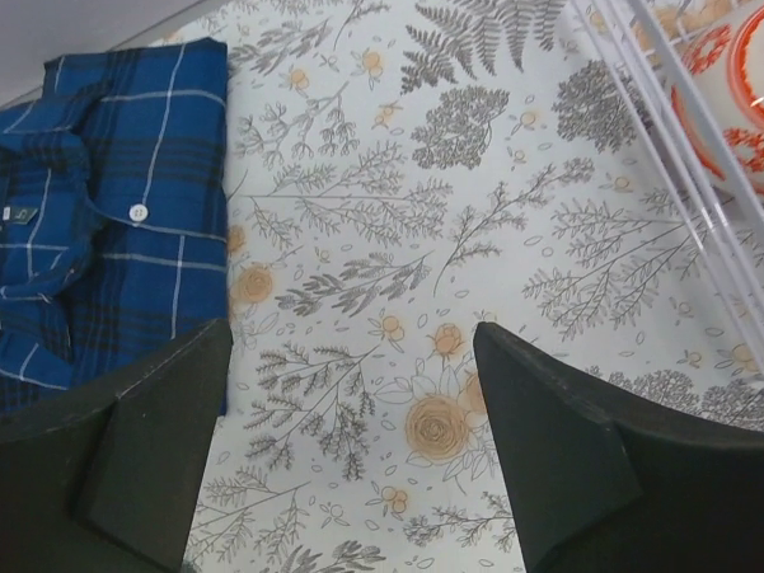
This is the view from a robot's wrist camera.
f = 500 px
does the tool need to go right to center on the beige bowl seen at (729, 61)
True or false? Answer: True
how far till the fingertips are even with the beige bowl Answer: 15.1 cm
